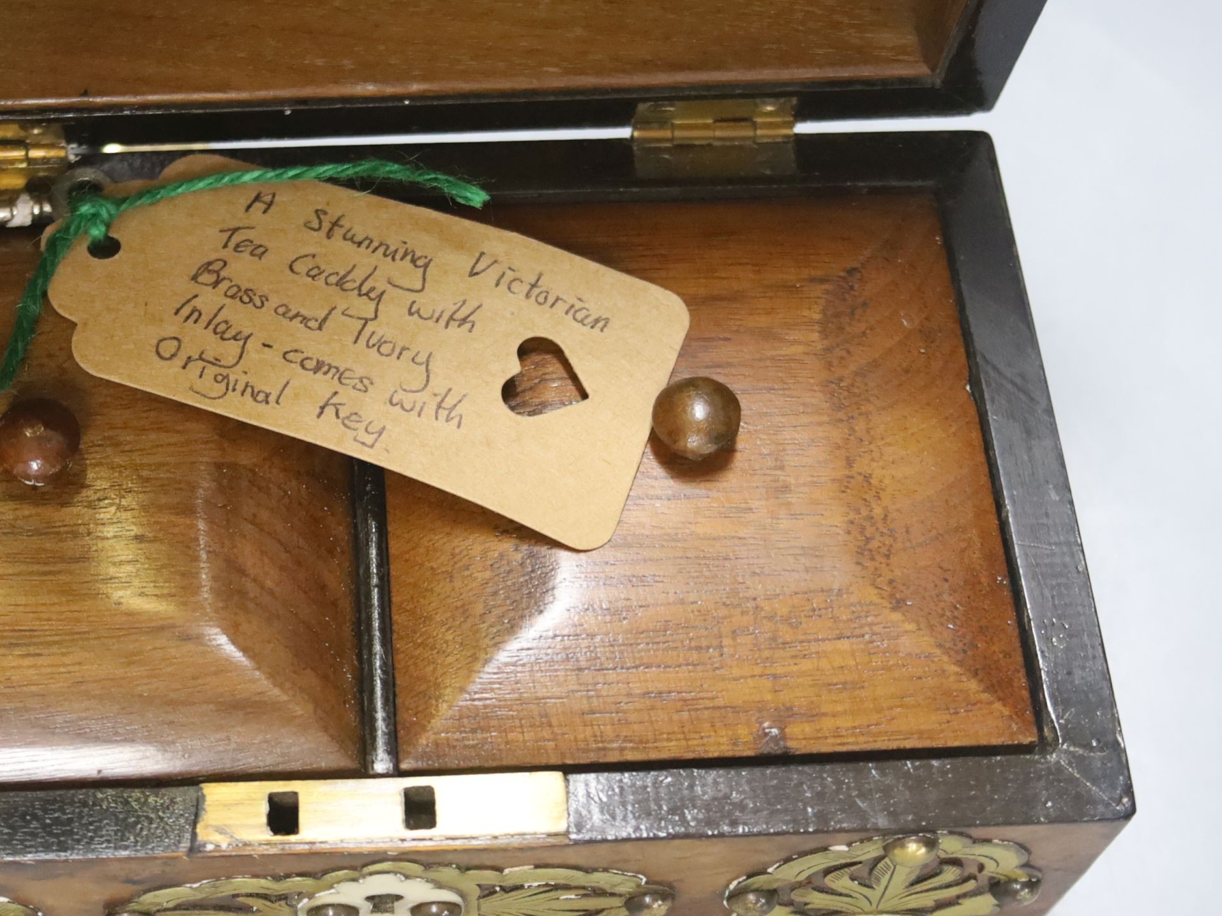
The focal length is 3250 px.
Taking depth into account, what's the distance between the paper price tag at (385,342) and the divided compartment at (260,537) (meters)? A rough figure will do. Return JSON.

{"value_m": 0.04}

So how far away from us is the surface at (377,368) in this picture (meters)? A rough figure will do. Return JSON.

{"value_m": 0.52}

Tell me the distance from the viewpoint to the brass floral mount at (391,906). Give it in meters. A rough figure will do. Return JSON.

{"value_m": 0.51}

From the camera, how far is the surface at (877,59) (meters)? A rough figure will do. Return JSON.

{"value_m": 0.53}

Work out how far the paper price tag is from the camera's viewpoint. Give it in meters. A rough figure will do. Return JSON.

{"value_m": 0.52}

Calculate the distance from the surface at (439,70) to the green string at (105,214). Give it in meters. A rough figure will do. Return JSON.

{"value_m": 0.06}

What's the camera depth reading for the divided compartment at (260,537) (meters)? A rough figure will do. Return JSON.

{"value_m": 0.51}

In this picture, how far from the camera is the lock plate (meters)? A rough figure will do. Return JSON.

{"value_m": 0.49}

